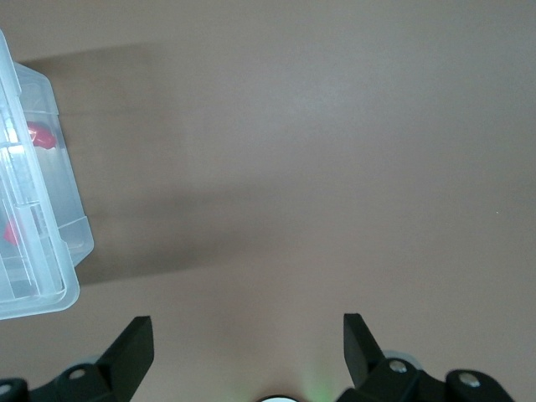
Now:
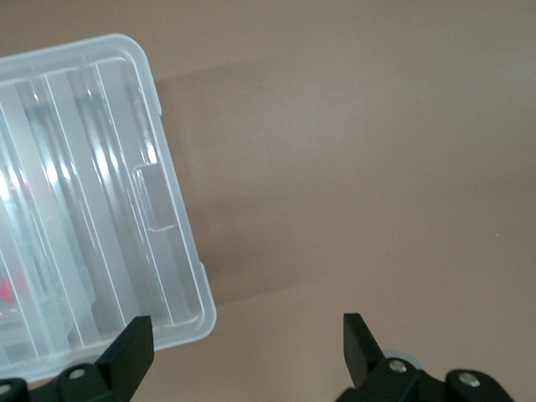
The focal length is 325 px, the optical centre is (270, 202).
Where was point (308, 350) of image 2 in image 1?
[294, 312]
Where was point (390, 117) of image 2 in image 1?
[394, 83]
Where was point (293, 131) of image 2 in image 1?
[291, 93]
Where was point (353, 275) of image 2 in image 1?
[343, 242]
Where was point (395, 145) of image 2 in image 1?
[397, 112]
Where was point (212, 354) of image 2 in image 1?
[201, 308]
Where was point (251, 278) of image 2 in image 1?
[242, 238]
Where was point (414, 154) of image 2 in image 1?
[416, 123]
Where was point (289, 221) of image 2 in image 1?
[282, 184]
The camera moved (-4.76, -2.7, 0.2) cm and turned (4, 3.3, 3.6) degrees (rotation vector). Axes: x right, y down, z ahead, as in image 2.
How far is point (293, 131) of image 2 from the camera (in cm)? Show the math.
Match in image 1: (291, 93)
Lens distortion: small
Corrected for the turn = (291, 93) rotated by (-4, -3.3, -3.6) degrees = (266, 117)
Parallax in x = 266 - 293 = -27 px
Pixels from centre = 266 - 270 = -4 px
Depth = (focal length * move right - pixels from centre * move ahead) / parallax = (325 * (-4.76) - (-4) * 0.2) / (-27) = (-1547 - (-0.8)) / (-27) = -1546.2 / (-27) = 57.3 cm
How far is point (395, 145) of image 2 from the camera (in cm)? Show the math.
Match in image 1: (397, 112)
Lens distortion: small
Corrected for the turn = (397, 112) rotated by (-4, -3.3, -3.6) degrees = (369, 131)
Parallax in x = 369 - 395 = -26 px
Pixels from centre = 369 - 270 = 99 px
Depth = (focal length * move right - pixels from centre * move ahead) / parallax = (325 * (-4.76) - 99 * 0.2) / (-26) = (-1547 - 19.8) / (-26) = -1566.8 / (-26) = 60.3 cm
